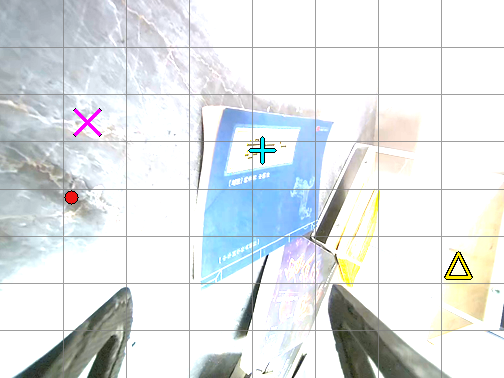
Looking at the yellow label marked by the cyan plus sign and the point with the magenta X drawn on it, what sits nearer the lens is the point with the magenta X drawn on it.
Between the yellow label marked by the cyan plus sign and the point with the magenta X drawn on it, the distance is 120 millimetres.
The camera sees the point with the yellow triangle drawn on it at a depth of 427 millimetres.
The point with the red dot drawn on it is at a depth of 90 millimetres.
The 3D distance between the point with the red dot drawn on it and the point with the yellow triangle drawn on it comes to 580 millimetres.
